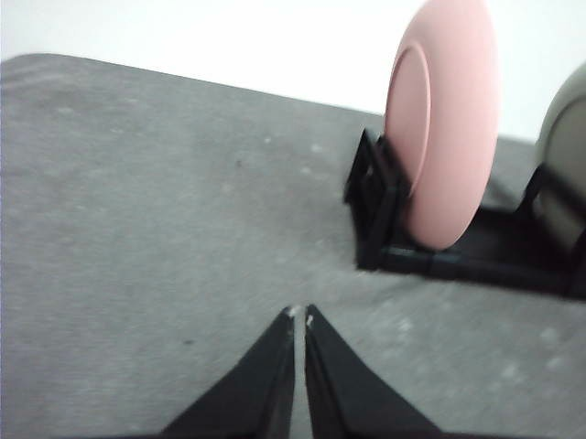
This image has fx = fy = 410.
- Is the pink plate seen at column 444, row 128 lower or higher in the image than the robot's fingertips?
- higher
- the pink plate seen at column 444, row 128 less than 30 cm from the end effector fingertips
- yes
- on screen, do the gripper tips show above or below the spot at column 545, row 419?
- above
